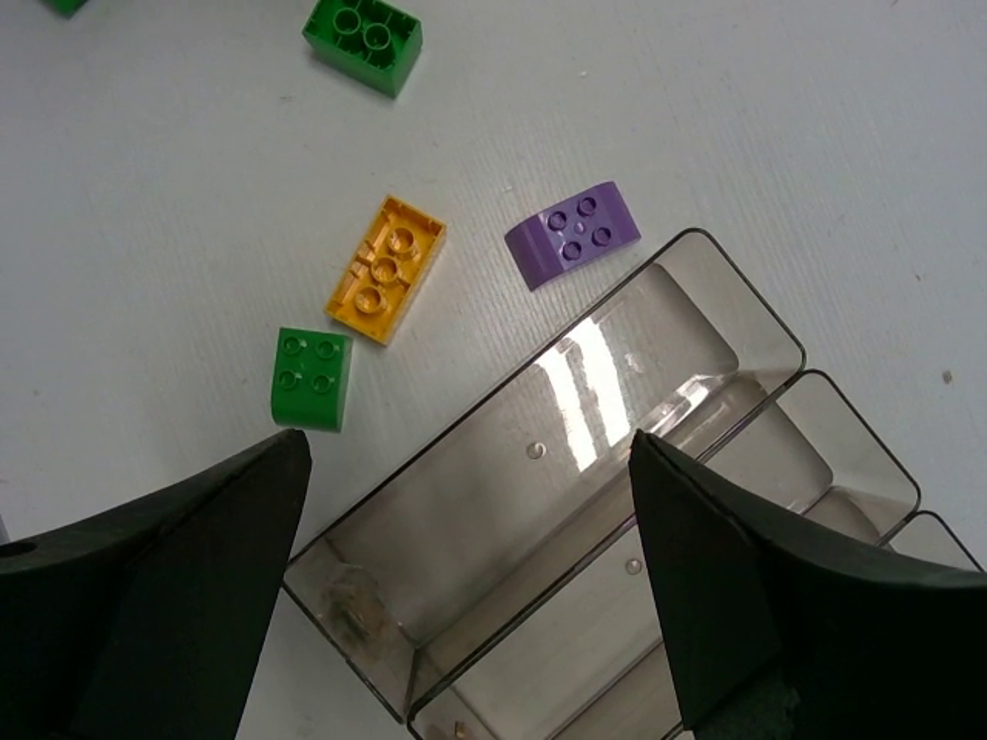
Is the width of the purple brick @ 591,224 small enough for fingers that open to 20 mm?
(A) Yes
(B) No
B

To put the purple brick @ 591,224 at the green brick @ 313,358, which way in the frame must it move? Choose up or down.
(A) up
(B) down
B

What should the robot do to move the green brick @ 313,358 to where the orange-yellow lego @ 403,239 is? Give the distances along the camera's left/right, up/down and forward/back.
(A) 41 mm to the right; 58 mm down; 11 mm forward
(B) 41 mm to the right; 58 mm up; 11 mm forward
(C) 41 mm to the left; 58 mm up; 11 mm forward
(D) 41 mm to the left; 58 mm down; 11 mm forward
B

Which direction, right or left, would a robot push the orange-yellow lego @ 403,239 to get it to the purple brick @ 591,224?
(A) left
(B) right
B

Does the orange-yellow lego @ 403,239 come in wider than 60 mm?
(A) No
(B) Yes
A

